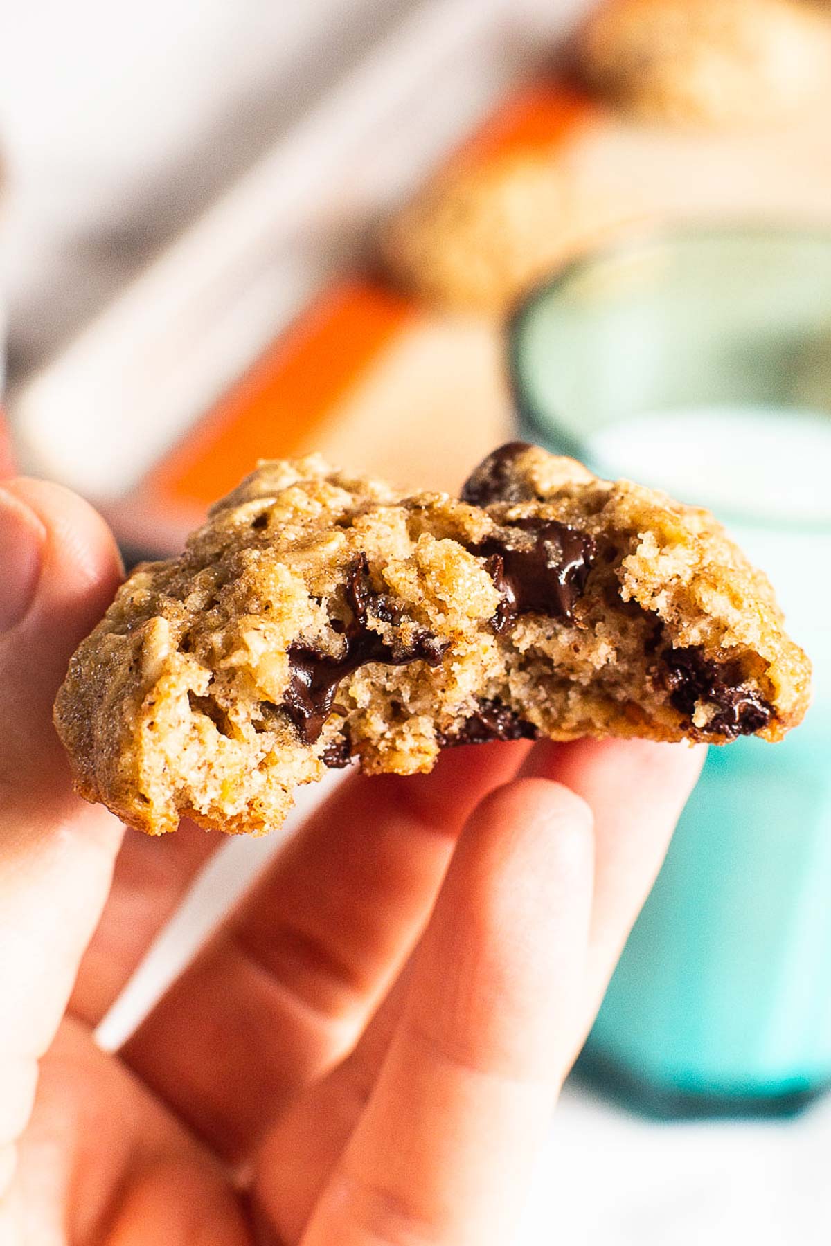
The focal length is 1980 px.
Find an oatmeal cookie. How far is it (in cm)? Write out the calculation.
Pixel: (416, 635)
Edge pixels: (61, 691), (771, 592)
Apparent size = √((771 - 61)² + (691 - 592)²) = 717 px
Physical size ≈ 6.5 cm
Depth = focal length × physical size / apparent size = 1980 × 6.5 / 717 = 17.9 cm
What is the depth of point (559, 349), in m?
0.234
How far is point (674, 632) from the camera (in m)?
0.180
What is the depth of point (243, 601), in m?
0.176
